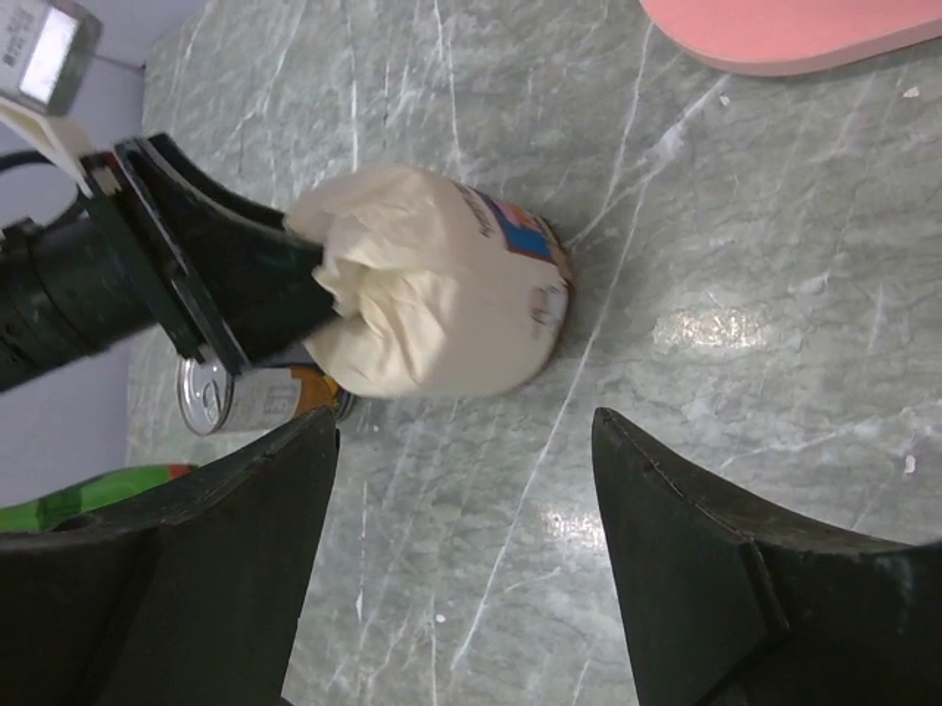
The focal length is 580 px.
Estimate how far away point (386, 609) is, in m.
0.428
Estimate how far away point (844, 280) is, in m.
0.249
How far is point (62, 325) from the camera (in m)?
0.238
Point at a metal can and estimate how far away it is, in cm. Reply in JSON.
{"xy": [256, 400], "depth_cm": 39.0}
